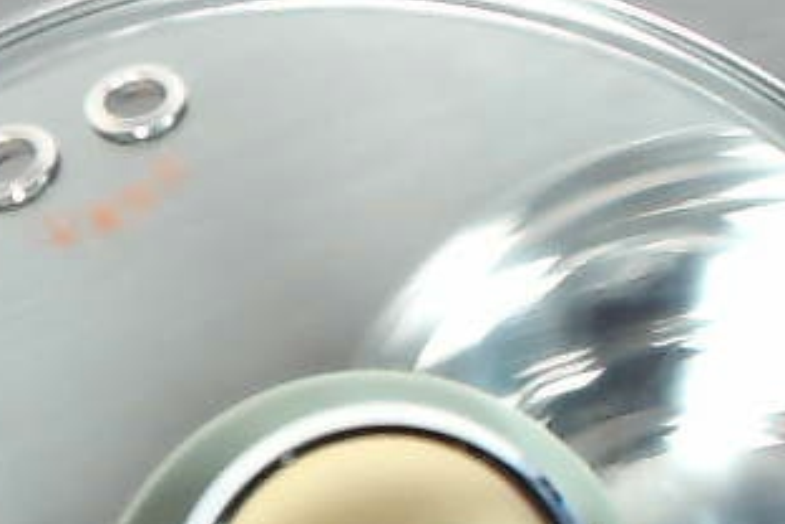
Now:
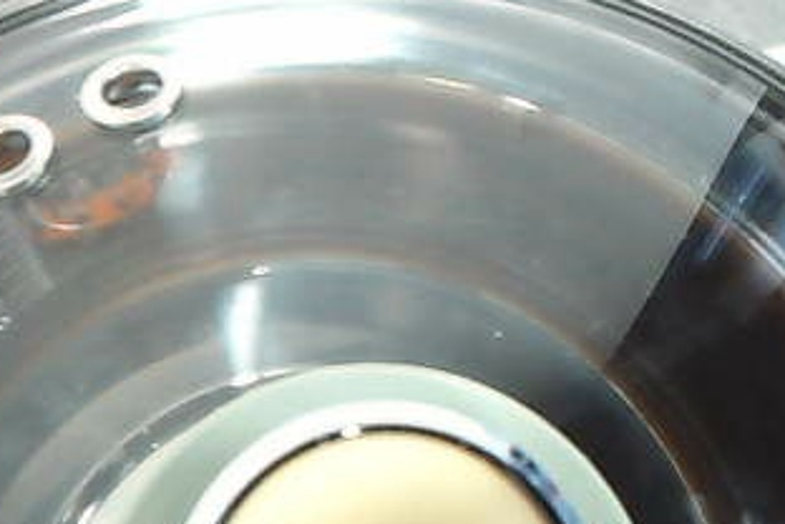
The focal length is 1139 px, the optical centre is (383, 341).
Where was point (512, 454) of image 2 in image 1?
moved
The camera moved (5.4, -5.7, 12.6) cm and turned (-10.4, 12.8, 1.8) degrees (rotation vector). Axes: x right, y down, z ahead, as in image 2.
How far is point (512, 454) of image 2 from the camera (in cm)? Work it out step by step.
Match in image 1: it moved, so can't triangulate
Estimated depth ≈ 11.3 cm
